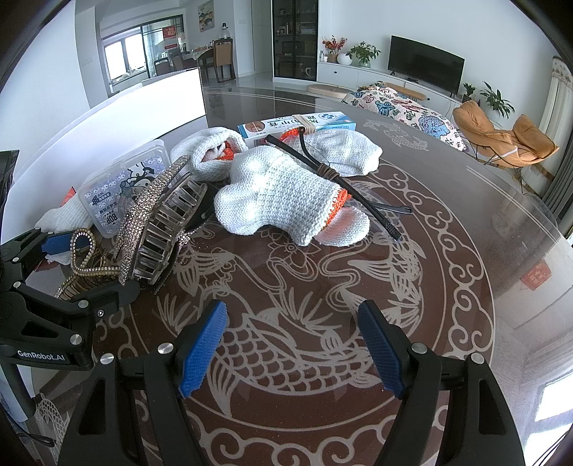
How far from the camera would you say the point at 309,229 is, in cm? The camera is 12.6 cm from the point at 309,229.
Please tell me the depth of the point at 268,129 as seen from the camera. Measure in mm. Around 224 mm.
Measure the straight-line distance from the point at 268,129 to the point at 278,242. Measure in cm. Around 14.8 cm, point to point.
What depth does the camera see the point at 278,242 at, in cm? Its depth is about 15.5 cm.
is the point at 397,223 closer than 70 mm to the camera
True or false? false
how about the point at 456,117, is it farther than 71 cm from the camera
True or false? true
